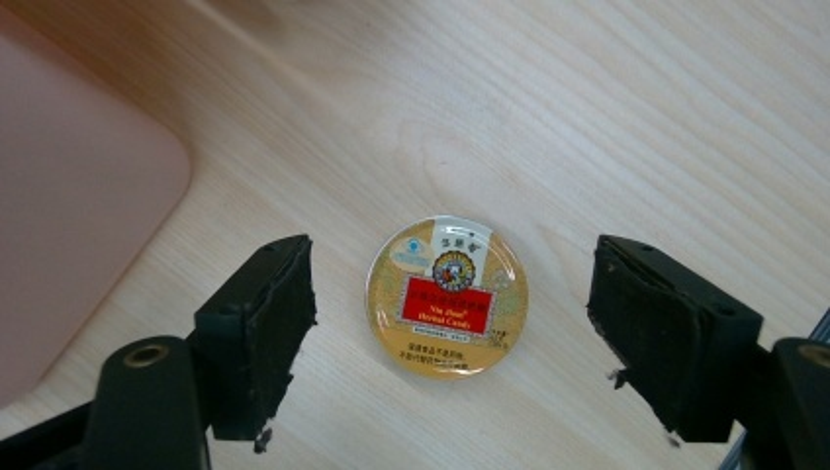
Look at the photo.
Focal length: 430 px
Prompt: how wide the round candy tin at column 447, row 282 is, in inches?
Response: 2.7 in.

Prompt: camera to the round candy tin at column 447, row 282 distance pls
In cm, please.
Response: 18.2 cm.

